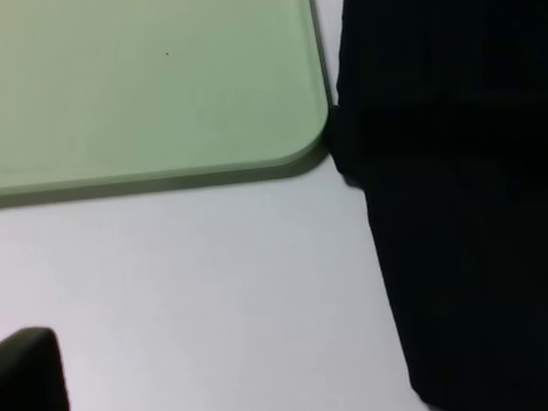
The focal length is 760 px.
If air were blown at the tray near (110, 20) from the outside inward toward the photo's middle, which way would the tray near (110, 20) be pushed, left or right?
Answer:
right
Suppose a fan blew on the shirt near (513, 197) from the side that faces away from the centre of the picture. Which way would it get pushed, right or left?
Answer:
left
Poking the tray near (110, 20) so it moves toward the image's vertical centre line: right or left side?
Answer:
left
Taking x to grow rightward, would the offset dx = x_object - x_centre for the shirt near (513, 197) be negative or positive?
Answer:
positive
